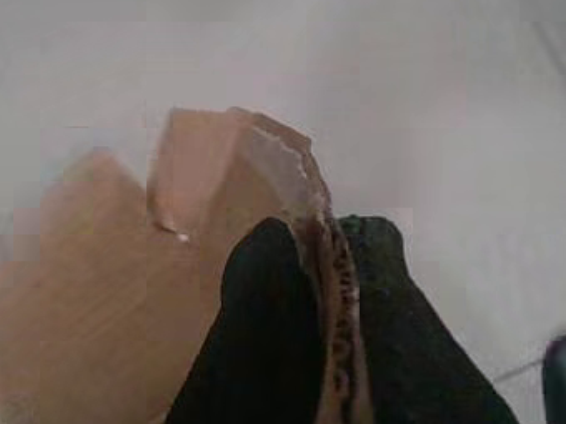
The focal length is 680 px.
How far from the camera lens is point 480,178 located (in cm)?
64.2

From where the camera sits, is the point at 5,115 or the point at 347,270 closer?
the point at 347,270

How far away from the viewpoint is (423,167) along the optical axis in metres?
0.641

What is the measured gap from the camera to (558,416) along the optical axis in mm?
595

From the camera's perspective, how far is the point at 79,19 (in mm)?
661

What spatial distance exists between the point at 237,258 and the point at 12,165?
612 millimetres

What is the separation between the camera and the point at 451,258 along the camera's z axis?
2.077 feet

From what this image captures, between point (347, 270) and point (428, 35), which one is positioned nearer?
point (347, 270)

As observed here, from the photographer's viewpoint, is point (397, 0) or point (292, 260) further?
point (397, 0)

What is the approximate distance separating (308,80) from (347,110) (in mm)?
47

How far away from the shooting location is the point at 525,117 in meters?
0.653

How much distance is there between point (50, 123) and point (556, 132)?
1.598ft

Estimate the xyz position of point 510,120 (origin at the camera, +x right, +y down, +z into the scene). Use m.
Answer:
(0.216, -0.088, 0.652)

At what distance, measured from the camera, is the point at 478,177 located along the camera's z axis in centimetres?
64.2

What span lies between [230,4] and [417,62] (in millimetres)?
190

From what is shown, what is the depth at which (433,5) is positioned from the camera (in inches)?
26.05

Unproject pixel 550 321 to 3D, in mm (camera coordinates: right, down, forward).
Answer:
(244, 101, 629)

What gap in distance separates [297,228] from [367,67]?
1.925ft

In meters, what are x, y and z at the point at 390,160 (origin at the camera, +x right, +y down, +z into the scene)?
(0.100, -0.049, 0.639)

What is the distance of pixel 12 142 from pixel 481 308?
1.552 ft

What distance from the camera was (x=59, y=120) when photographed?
649 mm
